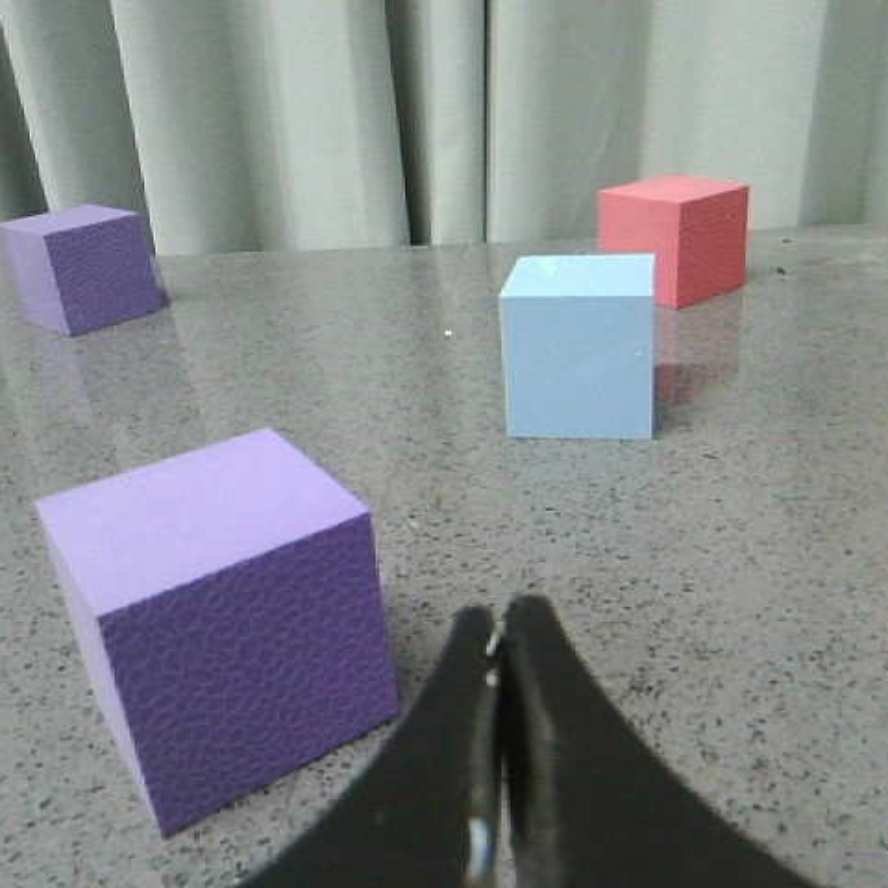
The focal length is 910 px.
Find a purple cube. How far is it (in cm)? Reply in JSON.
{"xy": [215, 565], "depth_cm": 19.2}
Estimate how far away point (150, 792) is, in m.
0.199
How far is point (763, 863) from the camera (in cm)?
6.3
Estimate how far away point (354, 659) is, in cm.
21.9
